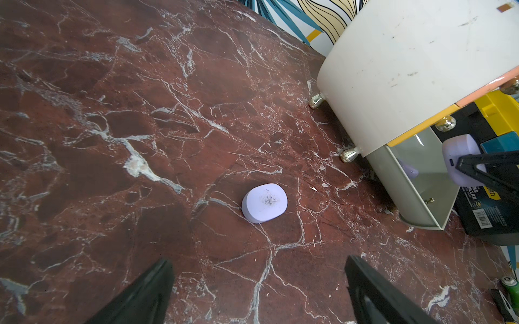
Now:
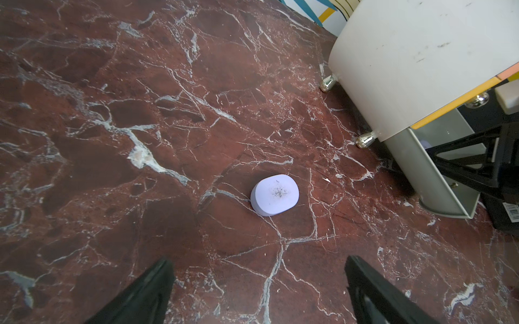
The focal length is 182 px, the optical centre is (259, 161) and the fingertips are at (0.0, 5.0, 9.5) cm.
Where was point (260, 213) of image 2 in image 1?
[251, 220]
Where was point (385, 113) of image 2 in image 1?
[365, 131]
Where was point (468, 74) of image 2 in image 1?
[433, 100]
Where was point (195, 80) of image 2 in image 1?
[190, 93]
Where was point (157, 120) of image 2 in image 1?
[153, 130]
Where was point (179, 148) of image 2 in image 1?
[173, 158]
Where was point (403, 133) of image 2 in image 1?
[382, 149]
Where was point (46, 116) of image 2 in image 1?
[43, 125]
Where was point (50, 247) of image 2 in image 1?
[44, 254]
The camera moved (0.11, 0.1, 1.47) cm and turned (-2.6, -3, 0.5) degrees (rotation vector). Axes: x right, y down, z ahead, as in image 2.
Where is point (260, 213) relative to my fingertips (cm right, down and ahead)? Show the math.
Same point in image 1: (251, 220)
Lens distortion: small
Corrected for the turn = (251, 220) rotated by (2.6, 3, -0.5) degrees = (261, 211)
Shift in y = 211 - 213 = -2 px, too small to triangulate
Estimated depth ≈ 20.9 cm
Right of the camera ≈ 0.1 cm
Down from the camera ≈ 5.7 cm
From the fingertips = (right, down, depth) - fingertips = (0.1, 5.7, 20.9) - (0.0, 5.0, 9.5) = (0.1, 0.7, 11.4) cm
Between the fingers? no
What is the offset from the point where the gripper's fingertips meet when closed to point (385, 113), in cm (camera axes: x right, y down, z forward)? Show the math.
Same point in image 1: (365, 131)
Lens distortion: small
Corrected for the turn = (365, 131) rotated by (2.6, 3, -0.5) degrees = (379, 120)
Shift in y = 120 - 113 = 7 px, too small to triangulate
Estimated depth ≈ 26.0 cm
Right of the camera ≈ 18.0 cm
Down from the camera ≈ -6.3 cm
From the fingertips = (right, down, depth) - fingertips = (18.0, -6.3, 26.0) - (0.0, 5.0, 9.5) = (18.0, -11.3, 16.5) cm
Between the fingers? no
